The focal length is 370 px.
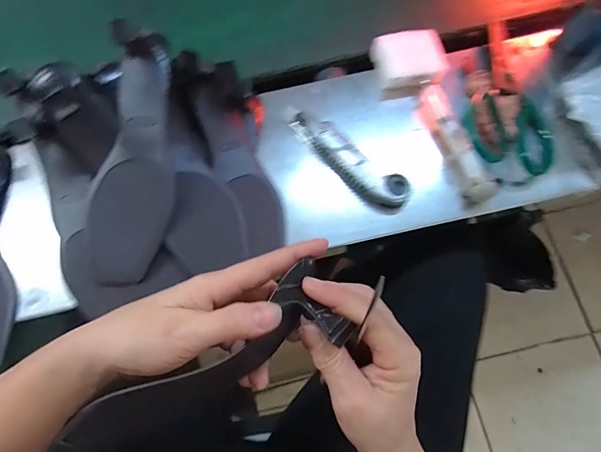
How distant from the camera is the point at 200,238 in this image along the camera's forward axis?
353 millimetres

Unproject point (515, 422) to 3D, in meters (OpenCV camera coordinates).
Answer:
(0.626, 0.570, 1.072)

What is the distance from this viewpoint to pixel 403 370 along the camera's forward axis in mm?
240

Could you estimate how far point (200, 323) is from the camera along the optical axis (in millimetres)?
219

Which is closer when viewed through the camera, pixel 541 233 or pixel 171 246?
pixel 171 246

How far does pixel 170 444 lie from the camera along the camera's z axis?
39.5cm

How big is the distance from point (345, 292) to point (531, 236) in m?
0.68

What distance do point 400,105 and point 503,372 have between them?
3.349 ft

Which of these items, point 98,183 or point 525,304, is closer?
point 98,183

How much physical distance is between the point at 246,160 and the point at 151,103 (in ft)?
0.35

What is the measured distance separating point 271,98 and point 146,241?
8.40 inches

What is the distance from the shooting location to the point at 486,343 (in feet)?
3.72

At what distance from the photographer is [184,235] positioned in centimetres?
34.7

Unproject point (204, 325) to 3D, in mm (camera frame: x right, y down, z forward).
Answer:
(-57, 59, 219)

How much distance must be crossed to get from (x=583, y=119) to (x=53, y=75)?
0.52m

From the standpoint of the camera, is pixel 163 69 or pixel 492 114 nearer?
pixel 163 69

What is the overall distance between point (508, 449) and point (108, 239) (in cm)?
123.7

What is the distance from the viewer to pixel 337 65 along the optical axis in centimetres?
46.2

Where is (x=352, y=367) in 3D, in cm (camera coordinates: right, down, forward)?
(3.5, 9.4, 24.6)

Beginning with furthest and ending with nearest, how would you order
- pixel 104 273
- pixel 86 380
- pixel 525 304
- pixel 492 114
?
pixel 525 304 > pixel 492 114 > pixel 104 273 > pixel 86 380

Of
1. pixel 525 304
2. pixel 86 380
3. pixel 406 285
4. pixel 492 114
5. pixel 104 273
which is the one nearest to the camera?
pixel 86 380

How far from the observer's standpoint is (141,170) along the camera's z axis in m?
0.34

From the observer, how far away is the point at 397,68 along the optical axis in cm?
41.8
